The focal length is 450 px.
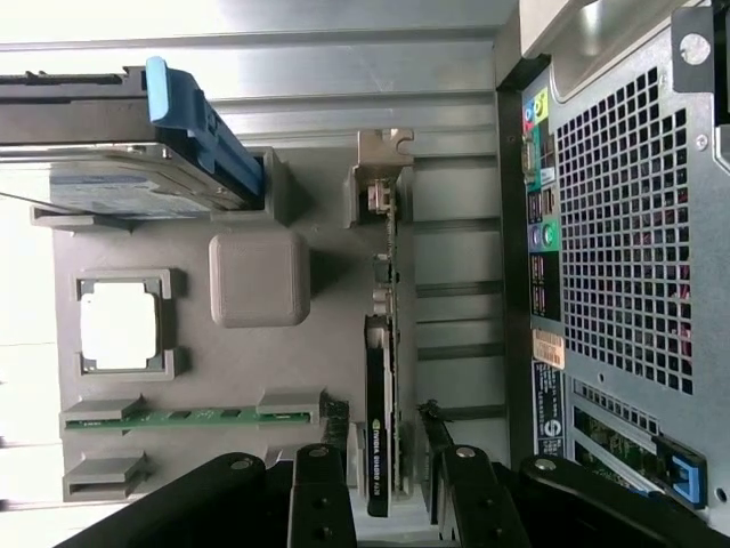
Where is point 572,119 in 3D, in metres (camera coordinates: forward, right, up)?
(0.211, 0.098, 0.076)

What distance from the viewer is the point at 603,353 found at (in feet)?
0.65

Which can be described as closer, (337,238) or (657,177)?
(657,177)

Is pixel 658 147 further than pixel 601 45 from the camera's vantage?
No

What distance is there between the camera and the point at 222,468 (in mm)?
95

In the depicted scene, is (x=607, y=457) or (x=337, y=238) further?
(x=337, y=238)

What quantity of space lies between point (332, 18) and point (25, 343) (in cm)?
27.7

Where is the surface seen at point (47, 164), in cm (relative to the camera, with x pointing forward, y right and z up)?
(13.3, -9.5, 3.4)

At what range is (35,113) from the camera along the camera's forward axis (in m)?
0.12

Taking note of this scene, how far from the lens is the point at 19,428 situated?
27.6cm

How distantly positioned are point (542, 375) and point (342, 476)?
0.21m

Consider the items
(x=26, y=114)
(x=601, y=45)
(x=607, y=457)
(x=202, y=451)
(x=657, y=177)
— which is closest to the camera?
(x=26, y=114)

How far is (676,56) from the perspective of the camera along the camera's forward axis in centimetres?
12.9

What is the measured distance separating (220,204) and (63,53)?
16.2 cm

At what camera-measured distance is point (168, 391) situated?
10.68 inches

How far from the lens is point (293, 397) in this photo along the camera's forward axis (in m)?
0.27

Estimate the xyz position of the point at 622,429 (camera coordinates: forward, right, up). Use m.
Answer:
(0.203, 0.118, -0.069)

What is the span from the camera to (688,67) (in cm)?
12.9

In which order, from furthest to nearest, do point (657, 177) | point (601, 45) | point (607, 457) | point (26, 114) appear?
point (607, 457), point (601, 45), point (657, 177), point (26, 114)

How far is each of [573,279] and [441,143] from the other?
120 millimetres

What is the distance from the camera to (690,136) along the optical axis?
138 millimetres

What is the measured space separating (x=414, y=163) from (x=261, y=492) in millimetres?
228

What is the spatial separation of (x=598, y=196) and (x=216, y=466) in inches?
7.22
